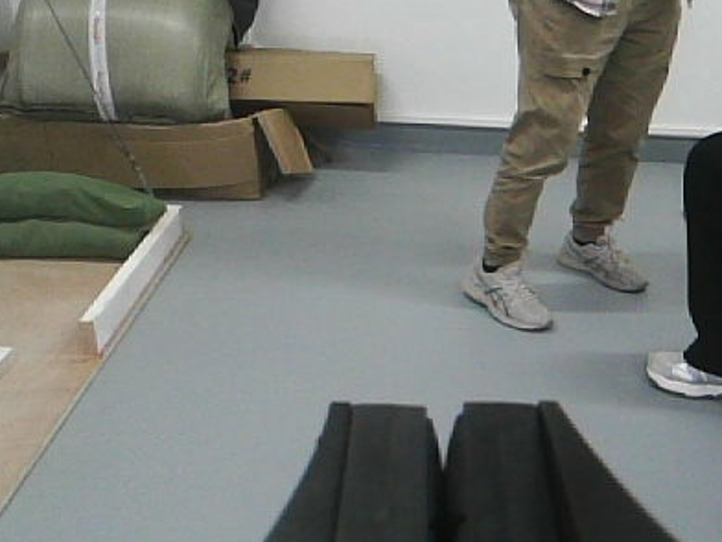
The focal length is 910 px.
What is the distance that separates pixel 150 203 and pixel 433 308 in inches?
30.46

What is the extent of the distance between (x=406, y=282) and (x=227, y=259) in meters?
0.482

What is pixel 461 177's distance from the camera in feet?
9.936

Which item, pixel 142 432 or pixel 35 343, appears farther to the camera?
pixel 35 343

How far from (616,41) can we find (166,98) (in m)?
1.316

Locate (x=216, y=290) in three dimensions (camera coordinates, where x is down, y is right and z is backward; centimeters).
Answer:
(4.6, -34.9, -226.6)

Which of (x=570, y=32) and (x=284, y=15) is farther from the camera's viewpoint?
(x=284, y=15)

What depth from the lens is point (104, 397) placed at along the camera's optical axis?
184.1cm

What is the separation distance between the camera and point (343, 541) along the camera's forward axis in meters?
0.093

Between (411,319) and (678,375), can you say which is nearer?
(678,375)

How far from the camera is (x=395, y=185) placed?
116.62 inches

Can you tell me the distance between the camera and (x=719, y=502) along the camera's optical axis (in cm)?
154.9

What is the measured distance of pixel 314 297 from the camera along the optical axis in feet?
7.319

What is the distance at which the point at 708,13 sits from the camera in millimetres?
2977

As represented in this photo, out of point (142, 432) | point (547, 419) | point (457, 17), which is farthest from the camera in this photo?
point (457, 17)

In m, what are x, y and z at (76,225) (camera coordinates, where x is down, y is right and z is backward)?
(-0.114, -0.701, -2.344)

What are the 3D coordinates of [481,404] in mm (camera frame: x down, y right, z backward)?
(17, 15, -117)

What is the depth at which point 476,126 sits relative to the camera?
3225 millimetres

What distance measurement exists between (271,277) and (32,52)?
3.243 ft

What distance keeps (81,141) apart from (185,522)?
155.4cm

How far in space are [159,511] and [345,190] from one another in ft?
5.031

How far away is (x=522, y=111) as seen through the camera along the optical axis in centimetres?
199.4

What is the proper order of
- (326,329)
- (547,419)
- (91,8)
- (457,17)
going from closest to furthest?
1. (547,419)
2. (326,329)
3. (91,8)
4. (457,17)
